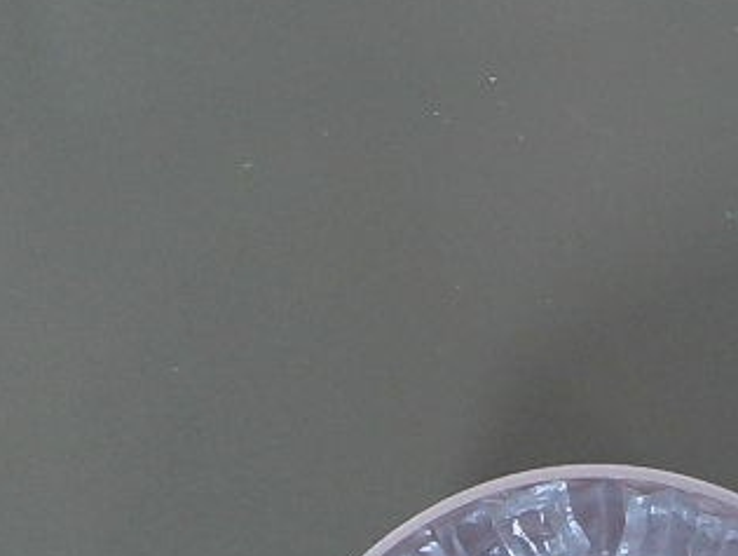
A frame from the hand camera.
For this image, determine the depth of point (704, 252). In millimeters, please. 389
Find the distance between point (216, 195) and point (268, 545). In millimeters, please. 130
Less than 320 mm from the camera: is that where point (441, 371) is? no
